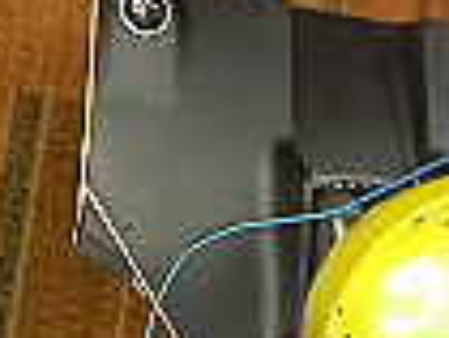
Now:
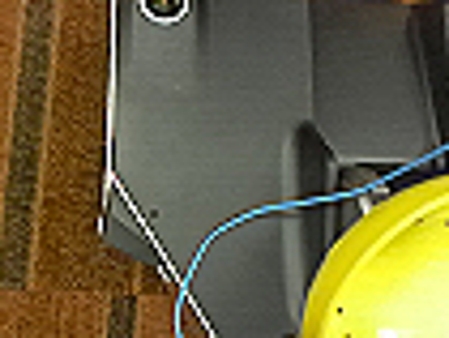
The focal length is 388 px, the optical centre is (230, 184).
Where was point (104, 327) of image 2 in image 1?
out of view
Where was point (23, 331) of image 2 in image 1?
out of view
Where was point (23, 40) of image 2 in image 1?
out of view
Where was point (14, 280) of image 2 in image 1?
out of view
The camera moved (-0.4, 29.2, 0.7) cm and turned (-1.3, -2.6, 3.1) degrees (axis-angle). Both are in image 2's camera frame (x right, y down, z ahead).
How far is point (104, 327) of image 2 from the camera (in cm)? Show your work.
Match in image 1: out of view, so can't triangulate
Depth by eye ≈ 69.7 cm
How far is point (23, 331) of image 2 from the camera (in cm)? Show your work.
Match in image 1: out of view, so can't triangulate
Depth by eye ≈ 66.8 cm
